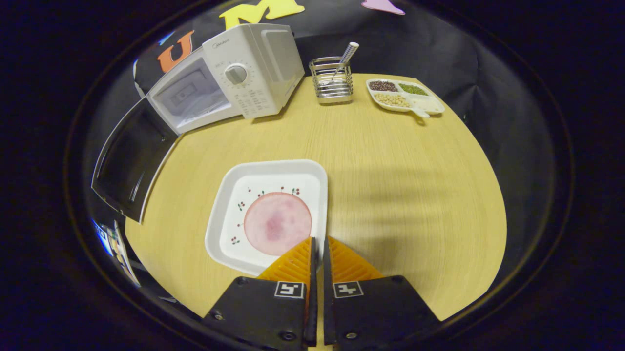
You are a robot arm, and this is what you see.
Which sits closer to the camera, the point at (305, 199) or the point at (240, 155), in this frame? The point at (305, 199).
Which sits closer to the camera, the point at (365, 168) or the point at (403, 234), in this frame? The point at (403, 234).
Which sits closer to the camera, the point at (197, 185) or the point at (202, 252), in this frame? The point at (202, 252).
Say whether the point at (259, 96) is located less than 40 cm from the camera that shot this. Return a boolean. True
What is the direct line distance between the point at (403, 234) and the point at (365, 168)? Around 10.0 cm.
